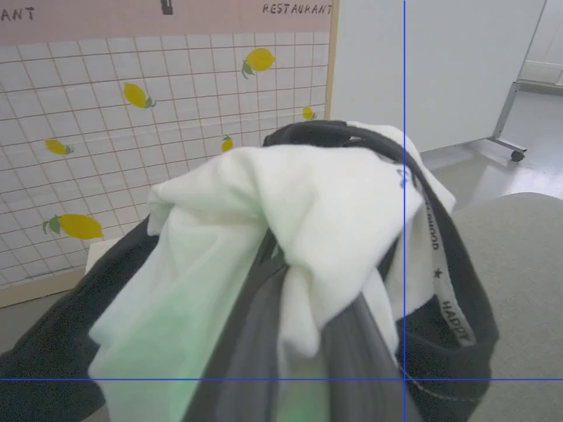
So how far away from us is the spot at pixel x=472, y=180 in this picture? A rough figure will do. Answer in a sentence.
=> The spot at pixel x=472, y=180 lies at roughly 125cm from the camera.
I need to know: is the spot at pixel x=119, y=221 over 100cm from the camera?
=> No.
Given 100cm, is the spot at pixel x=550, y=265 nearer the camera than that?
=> Yes.
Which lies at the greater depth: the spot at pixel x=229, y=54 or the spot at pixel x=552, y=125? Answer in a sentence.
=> Of the pair the spot at pixel x=229, y=54 and the spot at pixel x=552, y=125, the one farther out is the spot at pixel x=552, y=125.
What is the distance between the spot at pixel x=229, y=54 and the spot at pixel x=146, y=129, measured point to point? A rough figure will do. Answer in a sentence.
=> The estimated distance from the spot at pixel x=146, y=129 to the spot at pixel x=229, y=54 is 25cm.
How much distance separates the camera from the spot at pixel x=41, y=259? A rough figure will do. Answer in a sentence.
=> From the viewpoint of this photo, the spot at pixel x=41, y=259 is 73cm away.
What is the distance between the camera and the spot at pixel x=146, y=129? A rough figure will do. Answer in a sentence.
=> In this image, the depth of the spot at pixel x=146, y=129 is roughly 65cm.
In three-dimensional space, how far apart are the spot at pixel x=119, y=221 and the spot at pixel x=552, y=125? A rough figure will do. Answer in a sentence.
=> The estimated distance from the spot at pixel x=552, y=125 to the spot at pixel x=119, y=221 is 243cm.
